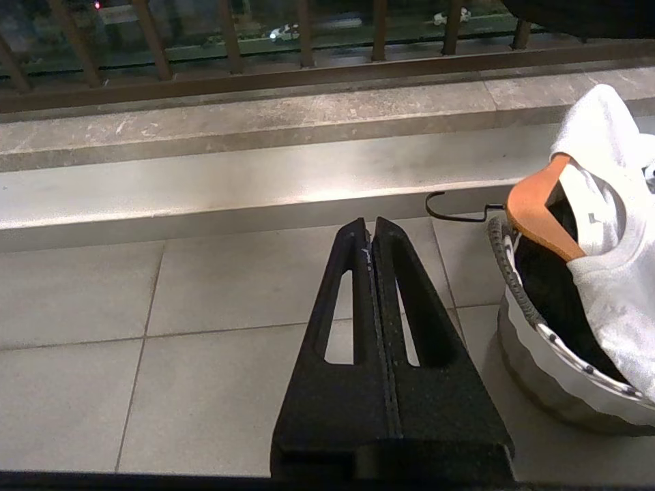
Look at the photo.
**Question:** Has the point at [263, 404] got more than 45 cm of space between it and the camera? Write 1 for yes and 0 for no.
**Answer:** 1

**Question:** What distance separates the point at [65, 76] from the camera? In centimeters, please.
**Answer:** Its depth is about 80.4 cm.

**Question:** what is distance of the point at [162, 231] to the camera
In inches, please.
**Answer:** Estimated at 37.5 in.

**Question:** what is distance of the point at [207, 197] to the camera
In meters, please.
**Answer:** The point at [207, 197] sits about 0.906 m away.

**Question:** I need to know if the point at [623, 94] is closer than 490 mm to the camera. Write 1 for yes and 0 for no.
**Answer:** 0

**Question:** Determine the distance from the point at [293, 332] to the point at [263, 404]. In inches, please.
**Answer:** roughly 5.4 in

